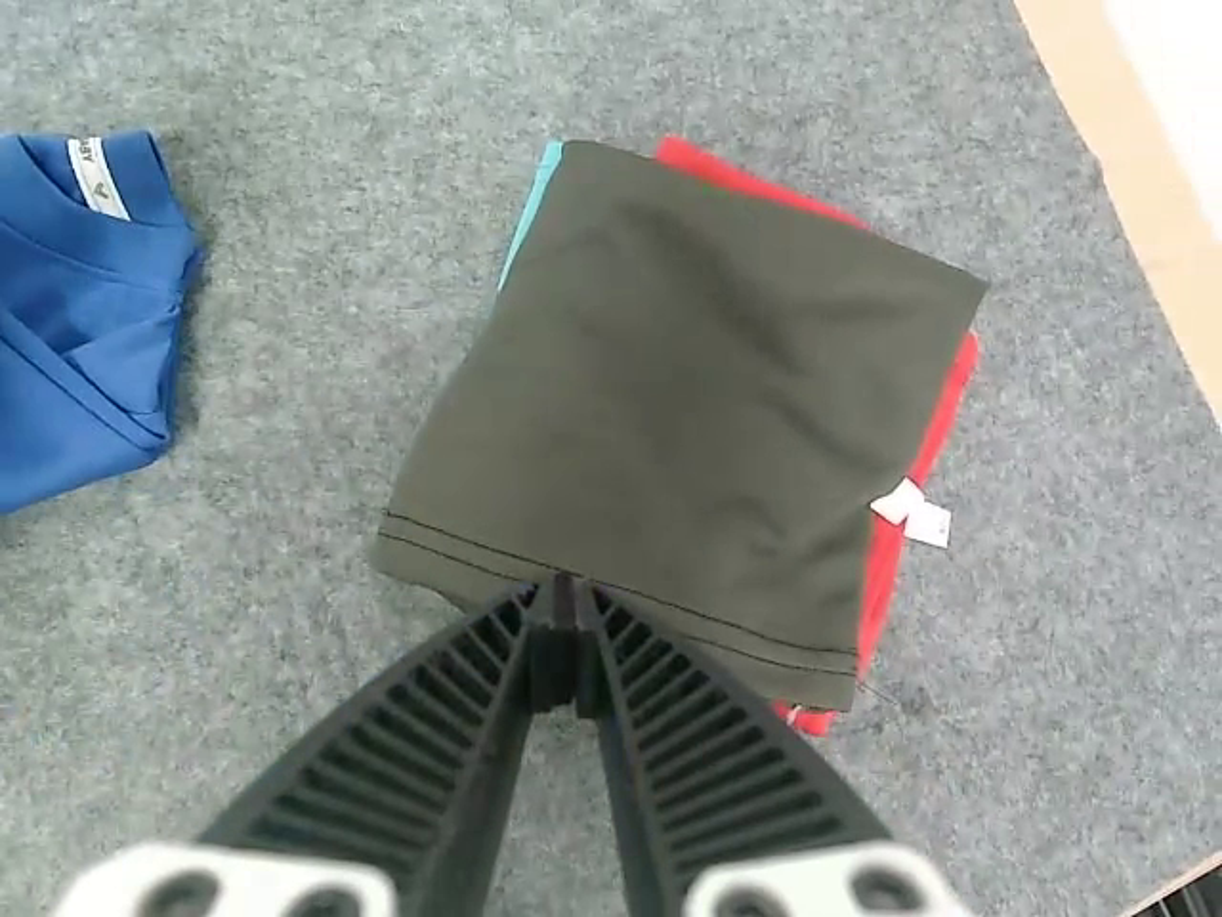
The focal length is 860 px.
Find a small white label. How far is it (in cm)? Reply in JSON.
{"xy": [86, 153], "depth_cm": 30.6}
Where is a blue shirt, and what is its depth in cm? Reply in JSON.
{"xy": [96, 281], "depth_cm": 30.2}
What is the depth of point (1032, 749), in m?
0.346
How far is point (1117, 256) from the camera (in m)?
0.412
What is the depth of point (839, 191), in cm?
38.8
